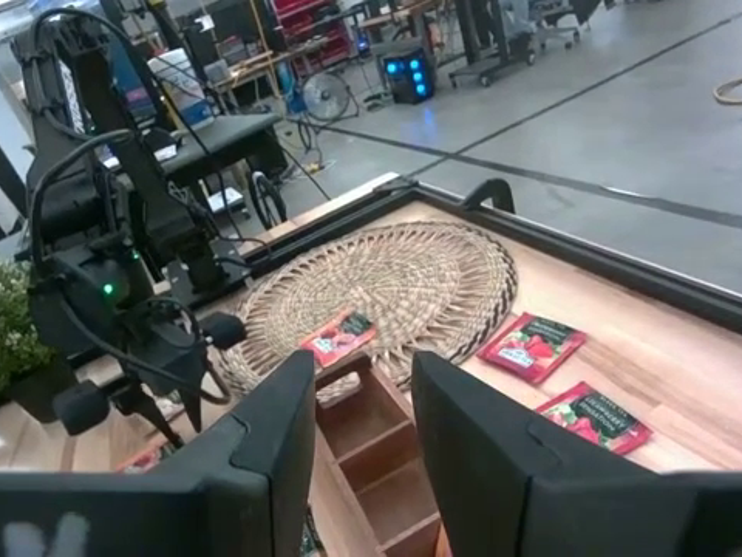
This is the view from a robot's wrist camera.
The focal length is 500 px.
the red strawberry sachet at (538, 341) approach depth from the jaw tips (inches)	12.3
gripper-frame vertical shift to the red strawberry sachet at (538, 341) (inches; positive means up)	-6.0
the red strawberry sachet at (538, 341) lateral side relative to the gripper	right
